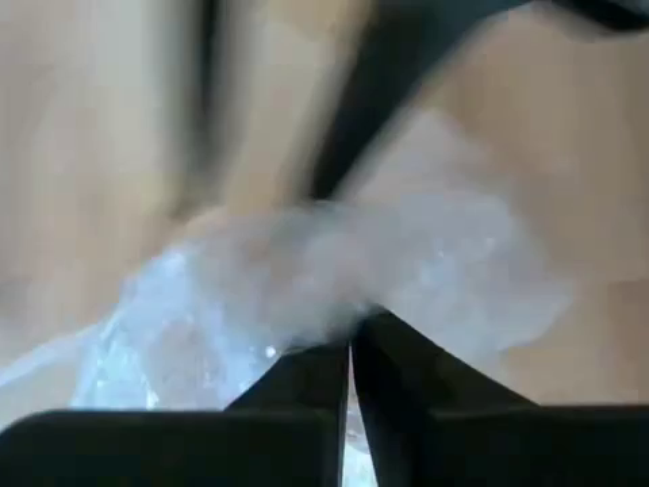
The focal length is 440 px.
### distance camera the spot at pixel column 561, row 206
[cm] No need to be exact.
26 centimeters.

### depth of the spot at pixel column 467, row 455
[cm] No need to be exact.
5 centimeters.

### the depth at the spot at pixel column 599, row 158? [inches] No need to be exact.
10 inches.

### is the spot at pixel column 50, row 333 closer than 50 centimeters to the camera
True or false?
True.

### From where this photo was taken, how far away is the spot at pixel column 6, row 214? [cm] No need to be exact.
24 centimeters.

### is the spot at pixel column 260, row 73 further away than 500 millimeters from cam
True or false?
False.

